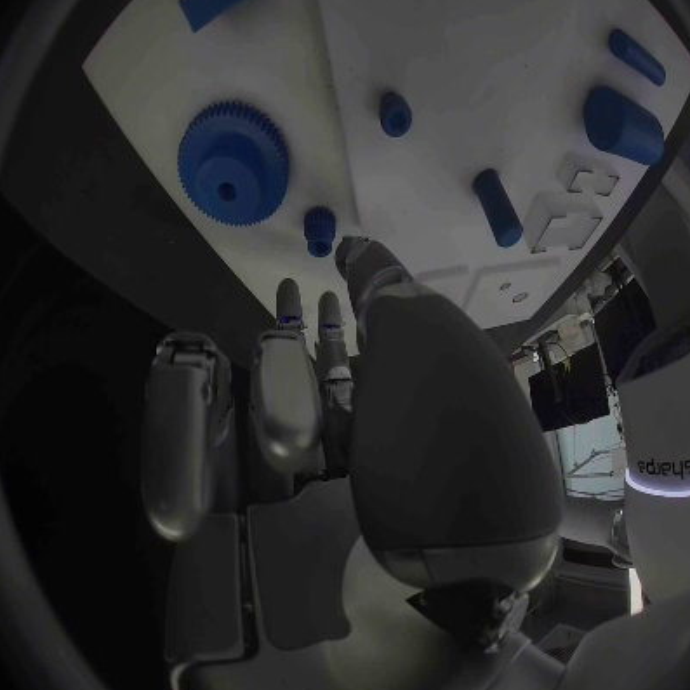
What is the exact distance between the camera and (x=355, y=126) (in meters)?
0.089

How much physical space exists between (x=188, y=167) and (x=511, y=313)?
388 millimetres

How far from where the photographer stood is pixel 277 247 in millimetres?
169

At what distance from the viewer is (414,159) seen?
104 mm

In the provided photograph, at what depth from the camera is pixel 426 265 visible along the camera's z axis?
0.657 feet

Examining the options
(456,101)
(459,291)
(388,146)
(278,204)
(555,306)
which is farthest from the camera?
(555,306)

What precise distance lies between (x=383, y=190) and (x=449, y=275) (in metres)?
0.117

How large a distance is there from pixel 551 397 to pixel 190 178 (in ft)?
5.513

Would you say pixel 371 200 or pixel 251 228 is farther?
pixel 251 228

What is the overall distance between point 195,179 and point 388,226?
117 mm

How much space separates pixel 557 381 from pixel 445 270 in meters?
1.452

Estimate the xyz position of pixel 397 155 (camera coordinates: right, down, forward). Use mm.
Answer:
(25, -78, 102)

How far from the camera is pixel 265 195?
0.116 meters

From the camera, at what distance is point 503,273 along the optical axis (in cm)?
20.1

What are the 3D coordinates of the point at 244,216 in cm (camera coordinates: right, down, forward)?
(-5.7, -5.7, 11.7)

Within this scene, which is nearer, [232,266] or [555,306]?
[232,266]

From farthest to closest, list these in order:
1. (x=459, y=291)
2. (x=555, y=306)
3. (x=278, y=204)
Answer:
(x=555, y=306) → (x=459, y=291) → (x=278, y=204)

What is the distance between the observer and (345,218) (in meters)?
0.152

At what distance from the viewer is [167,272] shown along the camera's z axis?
176mm

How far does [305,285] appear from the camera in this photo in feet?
0.699

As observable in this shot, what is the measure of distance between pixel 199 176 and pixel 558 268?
344 mm

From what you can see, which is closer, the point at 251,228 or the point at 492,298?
the point at 251,228

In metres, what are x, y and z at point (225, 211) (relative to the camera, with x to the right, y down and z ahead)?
(-0.068, -0.059, 0.113)
